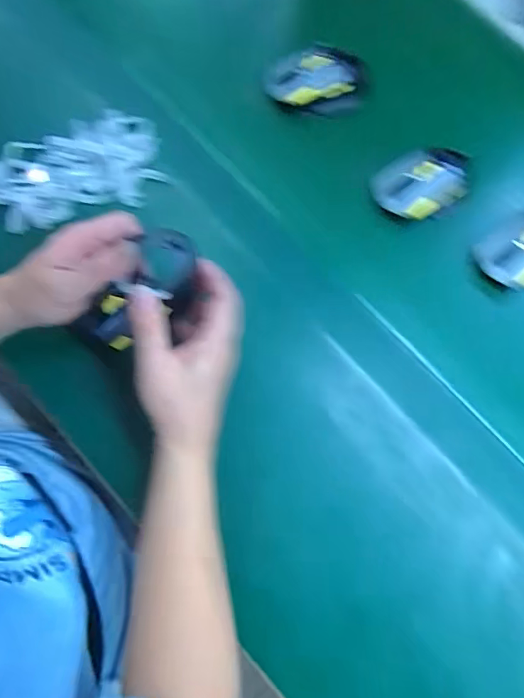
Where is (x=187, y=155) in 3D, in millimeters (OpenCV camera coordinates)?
(-82, -216, 522)

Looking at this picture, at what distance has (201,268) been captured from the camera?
382 mm

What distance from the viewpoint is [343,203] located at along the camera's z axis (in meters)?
0.512

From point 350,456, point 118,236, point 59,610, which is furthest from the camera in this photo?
point 350,456

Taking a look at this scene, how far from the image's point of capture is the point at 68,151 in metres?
0.491

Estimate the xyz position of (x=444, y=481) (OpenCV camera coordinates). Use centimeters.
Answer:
(17.2, 12.4, 42.9)

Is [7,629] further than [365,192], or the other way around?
[365,192]

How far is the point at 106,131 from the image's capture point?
1.640 feet

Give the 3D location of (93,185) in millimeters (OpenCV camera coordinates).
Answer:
(-173, -168, 484)

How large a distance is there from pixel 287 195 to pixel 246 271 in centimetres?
10.3

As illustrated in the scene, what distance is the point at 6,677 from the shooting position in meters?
0.238

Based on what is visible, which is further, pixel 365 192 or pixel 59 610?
pixel 365 192

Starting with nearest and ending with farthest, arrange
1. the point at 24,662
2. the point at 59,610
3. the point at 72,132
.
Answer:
1. the point at 24,662
2. the point at 59,610
3. the point at 72,132

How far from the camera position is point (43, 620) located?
0.291 m

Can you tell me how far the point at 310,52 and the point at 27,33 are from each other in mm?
436

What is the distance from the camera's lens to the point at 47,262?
36.9cm

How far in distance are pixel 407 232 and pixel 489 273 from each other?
94mm

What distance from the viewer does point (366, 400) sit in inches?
17.50

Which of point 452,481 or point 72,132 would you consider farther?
point 72,132

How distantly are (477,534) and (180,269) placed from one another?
352 mm

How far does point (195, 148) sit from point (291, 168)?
111mm

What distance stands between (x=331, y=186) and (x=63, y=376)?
1.143 feet

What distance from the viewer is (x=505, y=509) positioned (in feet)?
1.382
